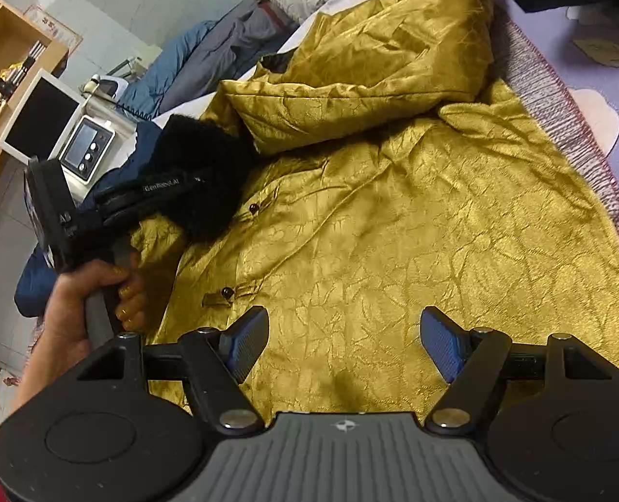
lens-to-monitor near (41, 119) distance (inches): 42.5
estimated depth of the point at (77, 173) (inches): 44.2
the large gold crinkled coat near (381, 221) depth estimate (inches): 8.1
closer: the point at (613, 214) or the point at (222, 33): point at (613, 214)
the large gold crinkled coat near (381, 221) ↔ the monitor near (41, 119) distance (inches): 59.2
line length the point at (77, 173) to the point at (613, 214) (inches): 56.8
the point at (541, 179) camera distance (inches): 5.4
